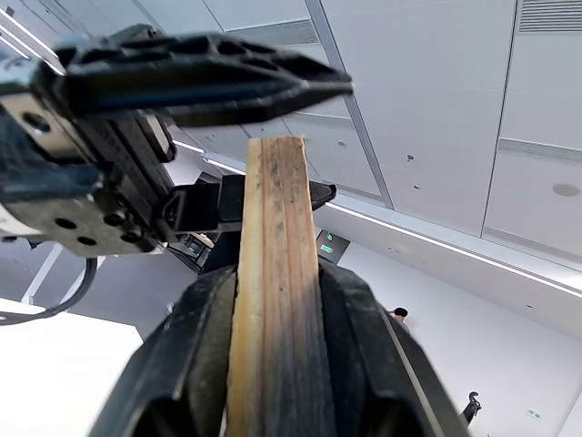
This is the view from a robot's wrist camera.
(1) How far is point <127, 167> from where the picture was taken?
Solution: about 11.5 cm
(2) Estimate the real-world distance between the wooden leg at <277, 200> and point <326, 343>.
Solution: about 5.5 cm
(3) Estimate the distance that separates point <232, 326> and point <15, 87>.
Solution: about 9.2 cm
